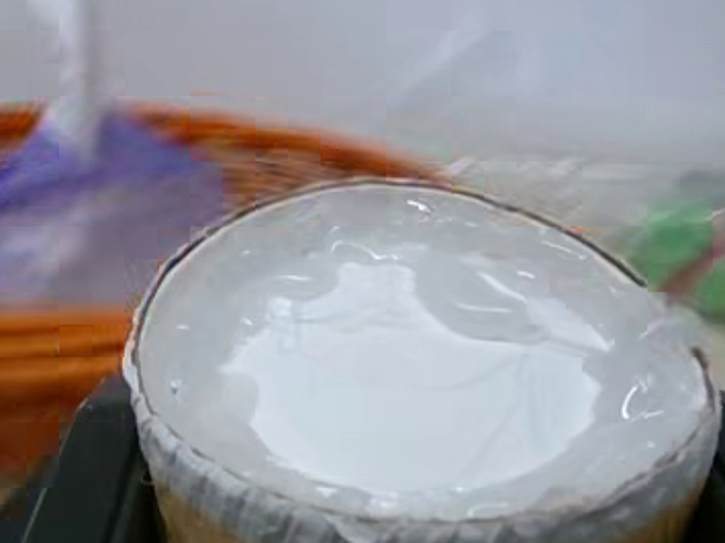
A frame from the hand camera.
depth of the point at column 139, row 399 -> About 2.7 inches.
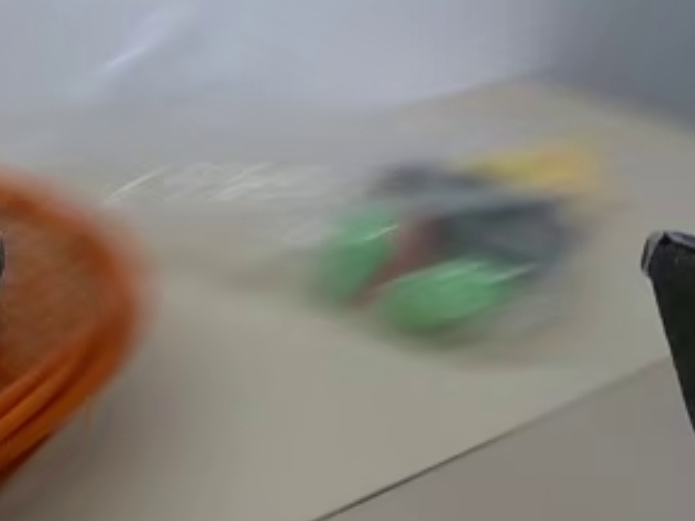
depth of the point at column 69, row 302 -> About 15.1 inches.
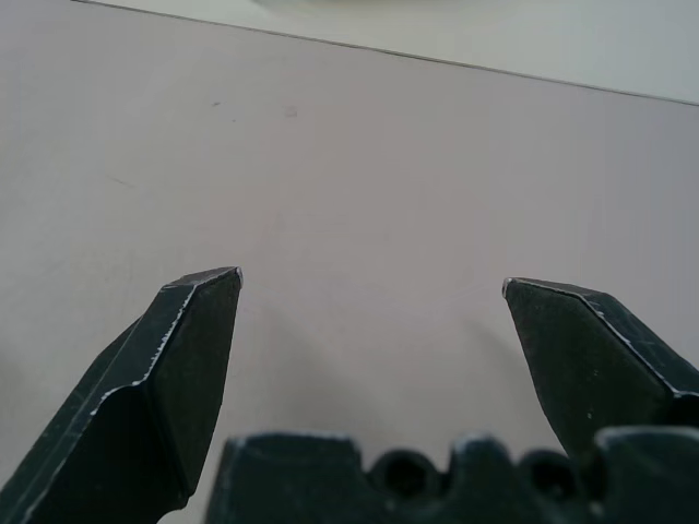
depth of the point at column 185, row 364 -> About 2.6 inches.
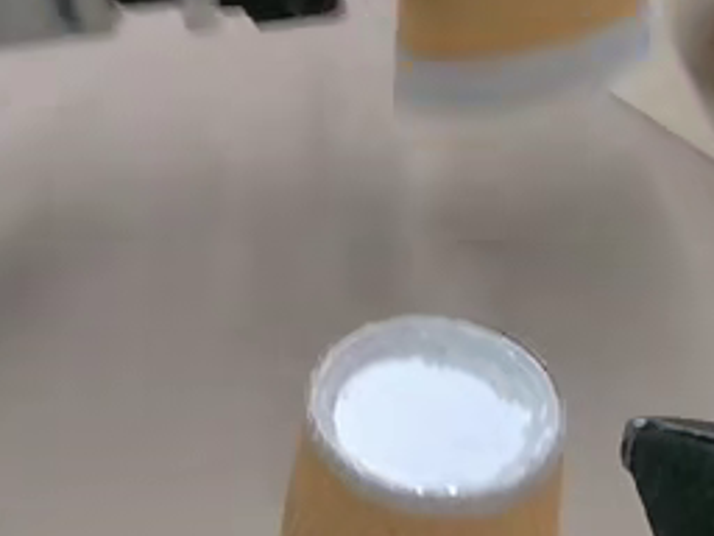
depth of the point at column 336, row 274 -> About 15.1 inches.
